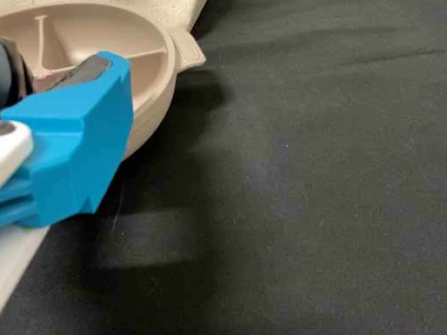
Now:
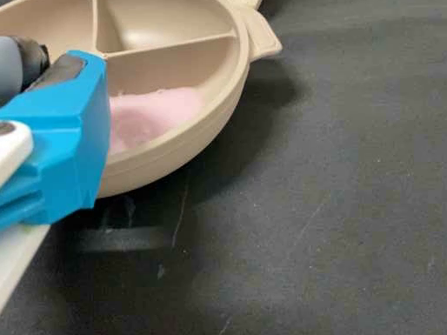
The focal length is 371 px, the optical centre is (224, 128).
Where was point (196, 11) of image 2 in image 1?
[133, 30]
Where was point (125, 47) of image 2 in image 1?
[72, 65]
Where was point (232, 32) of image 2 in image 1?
[163, 48]
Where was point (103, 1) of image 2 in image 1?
[49, 24]
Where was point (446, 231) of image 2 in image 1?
[336, 198]
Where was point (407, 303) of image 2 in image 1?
[301, 254]
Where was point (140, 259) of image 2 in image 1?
[83, 243]
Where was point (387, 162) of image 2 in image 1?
[294, 148]
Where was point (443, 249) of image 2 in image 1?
[333, 211]
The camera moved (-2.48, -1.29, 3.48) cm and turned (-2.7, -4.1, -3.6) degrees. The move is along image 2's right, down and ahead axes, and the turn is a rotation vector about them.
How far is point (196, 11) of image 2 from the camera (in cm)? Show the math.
In image 1: (133, 30)
Lens distortion: small
With the camera's turn undone = (133, 30) rotated by (2.7, 4.1, 3.6) degrees = (166, 8)
Shift in x = 166 − 196 = -30 px
Pixels from centre = 166 − 224 = -58 px
Depth = (focal length × move right − pixels from centre × move ahead) ÷ shift = (371 × (-2.48) − (-58) × 3.48) ÷ (-30) = (-920.08 − (-201.84)) ÷ (-30) = -718.24 ÷ (-30) = 23.9 cm
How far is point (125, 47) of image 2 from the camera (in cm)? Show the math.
In image 1: (72, 65)
Lens distortion: small
With the camera's turn undone = (72, 65) rotated by (2.7, 4.1, 3.6) degrees = (106, 40)
Shift in x = 106 − 125 = -19 px
Pixels from centre = 106 − 224 = -118 px
Depth = (focal length × move right − pixels from centre × move ahead) ÷ shift = (371 × (-2.48) − (-118) × 3.48) ÷ (-19) = (-920.08 − (-410.64)) ÷ (-19) = -509.44 ÷ (-19) = 26.8 cm
